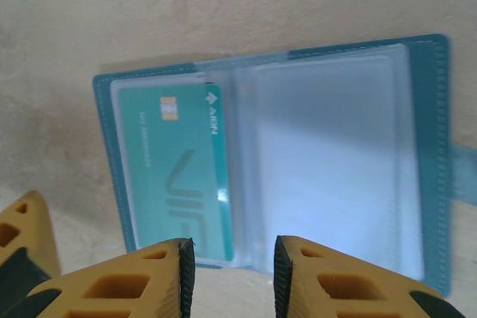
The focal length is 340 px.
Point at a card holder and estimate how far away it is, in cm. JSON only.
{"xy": [434, 141], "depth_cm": 13.0}
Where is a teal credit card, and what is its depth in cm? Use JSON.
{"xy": [179, 175], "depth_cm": 16.3}
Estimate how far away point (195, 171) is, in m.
0.160
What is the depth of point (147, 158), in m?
0.167
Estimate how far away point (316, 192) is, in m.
0.143
